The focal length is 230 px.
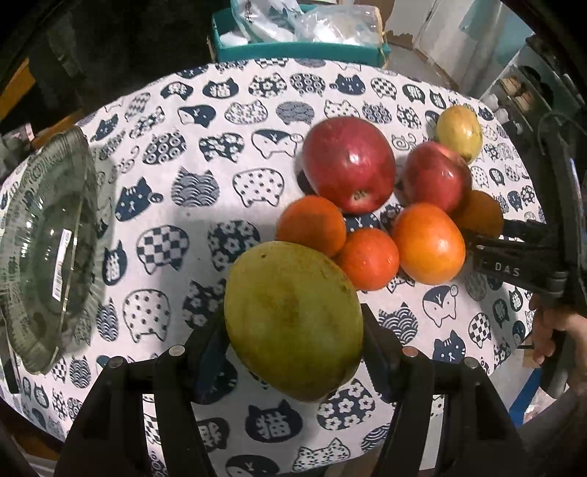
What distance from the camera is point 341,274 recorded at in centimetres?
9.4

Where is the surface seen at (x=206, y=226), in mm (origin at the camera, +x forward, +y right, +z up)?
(152, -61, 15)

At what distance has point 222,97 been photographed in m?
0.188

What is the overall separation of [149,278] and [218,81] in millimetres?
213

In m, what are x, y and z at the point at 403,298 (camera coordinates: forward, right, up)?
(0.168, 0.093, -0.042)

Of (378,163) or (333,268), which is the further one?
(378,163)

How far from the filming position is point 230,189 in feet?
0.546

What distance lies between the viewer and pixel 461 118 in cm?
17.4

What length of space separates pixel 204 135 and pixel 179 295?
0.139 metres

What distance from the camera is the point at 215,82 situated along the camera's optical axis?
0.618 ft

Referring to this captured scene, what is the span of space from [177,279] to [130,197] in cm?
8.1

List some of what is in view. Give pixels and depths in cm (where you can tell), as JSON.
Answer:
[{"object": "large green-yellow pear", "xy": [294, 319], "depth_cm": 7.6}, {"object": "clear glass bowl", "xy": [44, 242]}, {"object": "cat-print tablecloth", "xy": [206, 206], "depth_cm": 15.6}, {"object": "teal box", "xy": [301, 48]}]

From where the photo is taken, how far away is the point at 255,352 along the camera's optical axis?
0.078 m

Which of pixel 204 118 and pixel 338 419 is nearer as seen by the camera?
pixel 338 419

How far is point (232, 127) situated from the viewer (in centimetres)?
18.3

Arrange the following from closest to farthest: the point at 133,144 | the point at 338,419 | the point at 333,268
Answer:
1. the point at 333,268
2. the point at 338,419
3. the point at 133,144

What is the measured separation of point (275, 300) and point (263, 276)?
12 mm

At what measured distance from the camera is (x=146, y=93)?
0.168 meters
